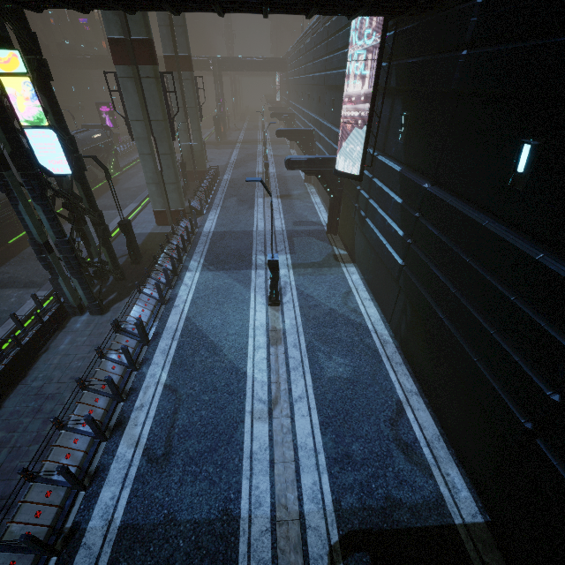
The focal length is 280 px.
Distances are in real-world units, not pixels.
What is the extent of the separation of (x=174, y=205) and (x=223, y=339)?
478 inches

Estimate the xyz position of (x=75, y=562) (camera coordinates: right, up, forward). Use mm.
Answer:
(-4431, -6000, 6047)

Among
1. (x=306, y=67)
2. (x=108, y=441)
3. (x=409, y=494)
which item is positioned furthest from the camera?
(x=306, y=67)

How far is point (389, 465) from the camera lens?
764 centimetres

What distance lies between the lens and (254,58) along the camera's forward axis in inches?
1981

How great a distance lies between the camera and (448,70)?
741cm

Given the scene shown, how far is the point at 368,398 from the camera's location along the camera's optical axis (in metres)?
9.26

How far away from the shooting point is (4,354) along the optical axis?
9.38 meters

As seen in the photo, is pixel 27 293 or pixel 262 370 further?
pixel 27 293

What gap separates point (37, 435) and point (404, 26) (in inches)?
699

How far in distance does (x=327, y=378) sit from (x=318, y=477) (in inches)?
122

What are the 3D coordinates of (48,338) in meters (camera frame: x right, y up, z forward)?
(-9.26, -2.21, 11.16)

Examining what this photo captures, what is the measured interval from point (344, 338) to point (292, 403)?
140 inches

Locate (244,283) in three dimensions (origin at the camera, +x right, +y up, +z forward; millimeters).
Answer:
(-1923, -68, 14477)

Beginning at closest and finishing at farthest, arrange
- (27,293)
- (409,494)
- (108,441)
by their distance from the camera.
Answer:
(409,494) → (108,441) → (27,293)

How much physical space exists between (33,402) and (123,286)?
6302 mm

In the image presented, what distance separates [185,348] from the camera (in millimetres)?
10938

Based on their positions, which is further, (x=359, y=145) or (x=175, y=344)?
(x=359, y=145)

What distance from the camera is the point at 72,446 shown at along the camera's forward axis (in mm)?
7484

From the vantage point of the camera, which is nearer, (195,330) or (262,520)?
(262,520)

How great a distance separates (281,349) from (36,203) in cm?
984

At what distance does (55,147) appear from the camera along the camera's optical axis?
867 cm

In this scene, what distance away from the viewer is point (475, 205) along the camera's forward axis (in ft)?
23.5
